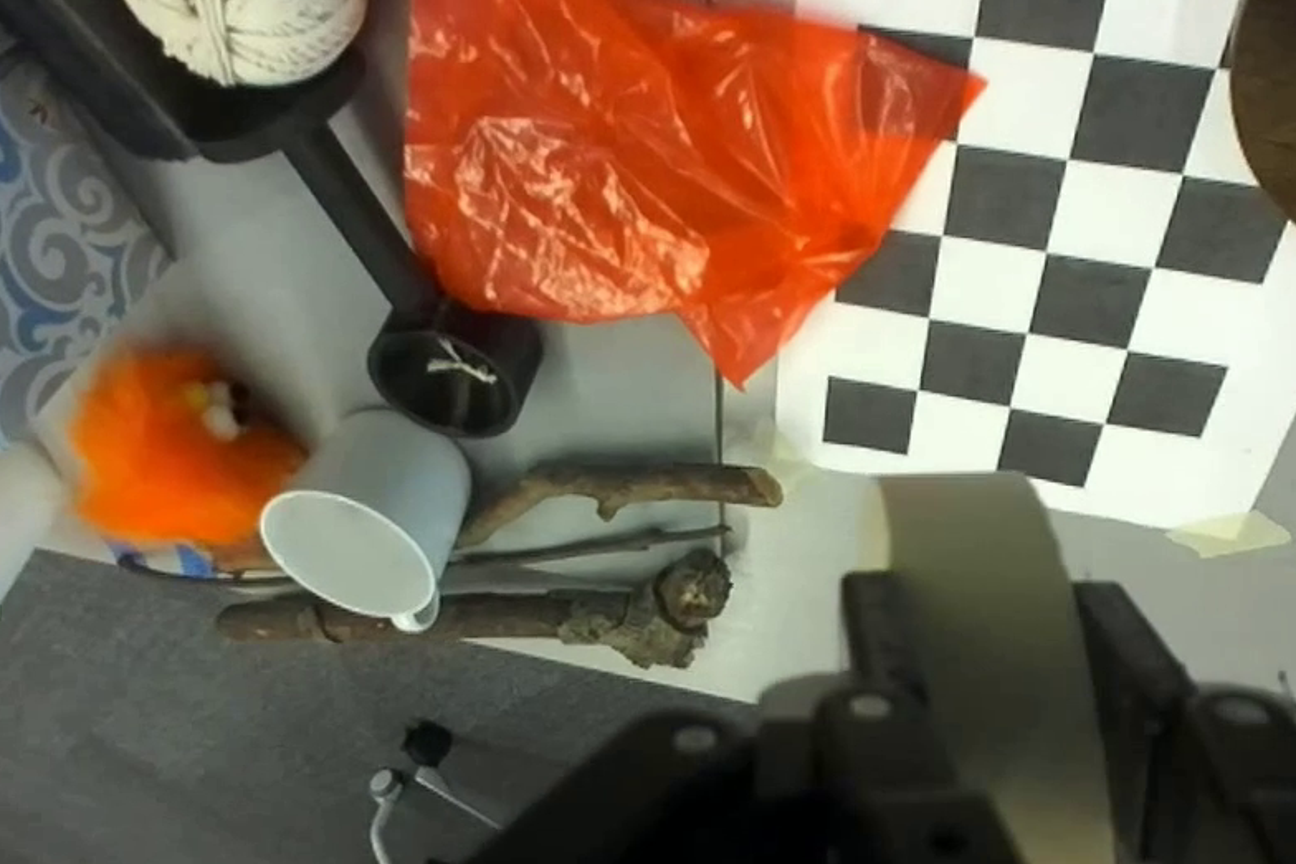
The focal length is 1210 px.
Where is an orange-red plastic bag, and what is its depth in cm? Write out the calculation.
Location: (663, 146)
Edge pixels: (407, 98), (883, 232)
Span in pixels = sqrt((883 - 407)^2 + (232 - 98)^2) = 495 px
Real span: about 18.3 cm
Depth = focal length * real span / span in pixels = 1210 * 18.3 / 495 = 44.7 cm
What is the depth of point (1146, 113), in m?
0.42
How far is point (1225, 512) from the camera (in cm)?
53.4
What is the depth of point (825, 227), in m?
0.46
